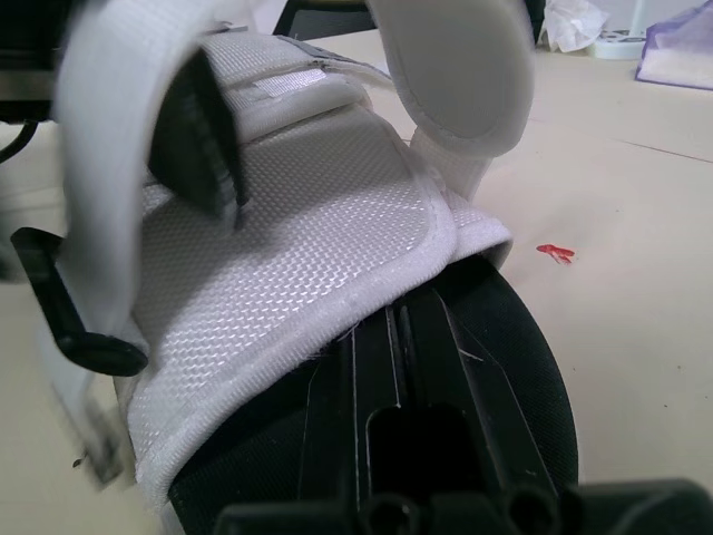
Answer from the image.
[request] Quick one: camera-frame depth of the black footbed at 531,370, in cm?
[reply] Looks like 9.7 cm.
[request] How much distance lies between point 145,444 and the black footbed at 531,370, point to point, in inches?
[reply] About 3.1 in, straight-line.
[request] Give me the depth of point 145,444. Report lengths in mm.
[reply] Somewhere near 76 mm.
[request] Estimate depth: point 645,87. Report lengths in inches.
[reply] I'd estimate 14.0 in.
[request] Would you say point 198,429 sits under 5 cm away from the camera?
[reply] No
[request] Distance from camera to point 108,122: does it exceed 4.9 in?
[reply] No
